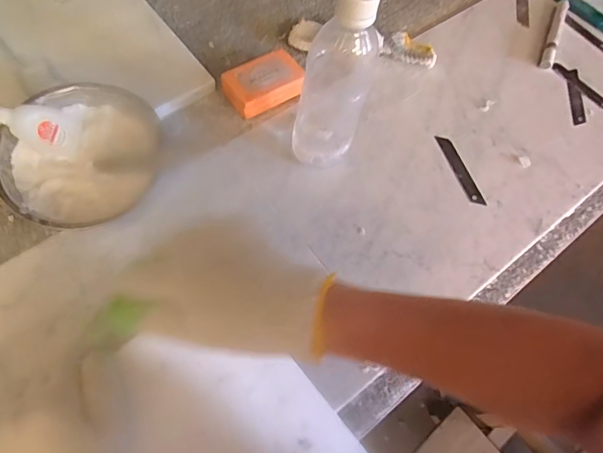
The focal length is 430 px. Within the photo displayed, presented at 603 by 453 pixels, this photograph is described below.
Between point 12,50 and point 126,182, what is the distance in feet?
0.834

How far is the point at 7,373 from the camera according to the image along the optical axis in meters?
0.362

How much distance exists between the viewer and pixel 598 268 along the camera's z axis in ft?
4.815

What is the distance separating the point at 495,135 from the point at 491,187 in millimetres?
76

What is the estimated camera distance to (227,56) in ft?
1.885

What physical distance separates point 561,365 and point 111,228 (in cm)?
39.2

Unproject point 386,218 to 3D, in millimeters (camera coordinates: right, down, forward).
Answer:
(92, -9, 481)

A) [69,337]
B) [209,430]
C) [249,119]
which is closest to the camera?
[209,430]

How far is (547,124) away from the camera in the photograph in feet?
1.880

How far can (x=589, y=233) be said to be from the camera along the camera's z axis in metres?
1.469

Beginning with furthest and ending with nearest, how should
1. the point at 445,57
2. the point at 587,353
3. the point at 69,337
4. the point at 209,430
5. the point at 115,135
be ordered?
the point at 445,57, the point at 115,135, the point at 69,337, the point at 209,430, the point at 587,353

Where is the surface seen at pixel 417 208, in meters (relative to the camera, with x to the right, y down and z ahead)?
(0.128, -0.020, 0.490)

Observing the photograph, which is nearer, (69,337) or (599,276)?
(69,337)

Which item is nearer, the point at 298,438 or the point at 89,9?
the point at 298,438

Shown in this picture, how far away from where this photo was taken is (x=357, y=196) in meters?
0.486

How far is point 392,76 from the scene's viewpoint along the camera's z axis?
0.574 m

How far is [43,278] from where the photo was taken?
40.1 cm

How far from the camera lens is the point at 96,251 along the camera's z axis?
0.418 metres

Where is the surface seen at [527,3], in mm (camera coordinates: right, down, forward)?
(337, -335, 675)

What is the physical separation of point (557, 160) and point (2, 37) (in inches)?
27.81

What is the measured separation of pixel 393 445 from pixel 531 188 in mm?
773

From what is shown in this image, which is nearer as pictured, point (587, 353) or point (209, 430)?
point (587, 353)

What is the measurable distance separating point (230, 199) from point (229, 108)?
137 mm
